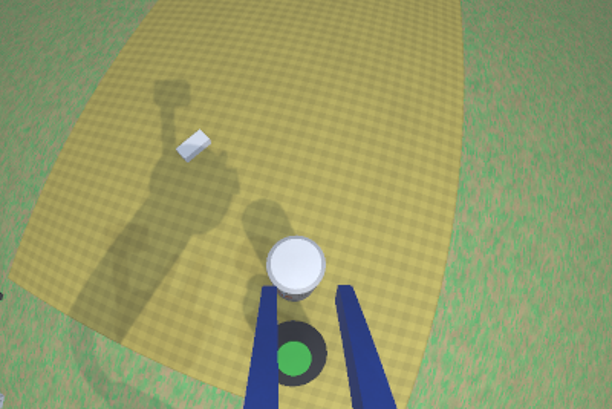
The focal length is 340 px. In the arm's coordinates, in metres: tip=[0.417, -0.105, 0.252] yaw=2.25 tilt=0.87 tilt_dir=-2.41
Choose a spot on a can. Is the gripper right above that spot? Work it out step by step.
Can: pixel (296, 267)
Going straight down, the gripper lands at: (294, 312)
Offset right in the picture ≈ 0.000 m
Offset up in the picture ≈ 0.036 m
Picture right, in the arm's axes = (cos(yaw), sin(yaw)) = (cos(2.25), sin(2.25)) = (-0.628, 0.778)
Picture up, in the arm's axes = (-sin(yaw), cos(yaw)) = (-0.778, -0.628)
Move = offset right × picture right + offset up × picture up = 0.000 × (-0.628, 0.778) + 0.036 × (-0.778, -0.628) = (-0.028, -0.023) m
Goal = tip + move = (0.417, -0.105) + (-0.028, -0.023) = (0.389, -0.128) m
Distance to move = √((-0.028)² + (-0.023)²) = 0.036 m
Lined up (within 0.02 m)? 0.036 ≥ 0.02, so no
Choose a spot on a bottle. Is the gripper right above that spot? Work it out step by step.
Bottle: pixel (299, 354)
Going straight down, the gripper lands at: (294, 312)
Offset right in the picture ≈ 0.002 m
Offset up in the picture ≈ -0.039 m
Picture right, in the arm's axes = (cos(yaw), sin(yaw)) = (cos(2.25), sin(2.25)) = (-0.628, 0.778)
Picture up, in the arm's axes = (-sin(yaw), cos(yaw)) = (-0.778, -0.628)
Move = offset right × picture right + offset up × picture up = 0.002 × (-0.628, 0.778) + (-0.039) × (-0.778, -0.628) = (0.029, 0.026) m
Goal = tip + move = (0.417, -0.105) + (0.029, 0.026) = (0.446, -0.079) m
Distance to move = √(0.029² + 0.026²) = 0.039 m
Lined up (within 0.02 m)? 0.039 ≥ 0.02, so no
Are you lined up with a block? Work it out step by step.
Block: pixel (193, 146)
Going straight down, the gripper lands at: (294, 312)
Offset right in the picture ≈ -0.140 m
Offset up in the picture ≈ 0.230 m
Picture right, in the arm's axes = (cos(yaw), sin(yaw)) = (cos(2.25), sin(2.25)) = (-0.628, 0.778)
Picture up, in the arm's axes = (-sin(yaw), cos(yaw)) = (-0.778, -0.628)
Move = offset right × picture right + offset up × picture up = -0.140 × (-0.628, 0.778) + 0.230 × (-0.778, -0.628) = (-0.091, -0.253) m
Goal = tip + move = (0.417, -0.105) + (-0.091, -0.253) = (0.326, -0.358) m
Distance to move = √((-0.091)² + (-0.253)²) = 0.269 m
Lined up (within 0.02 m)? 0.269 ≥ 0.02, so no
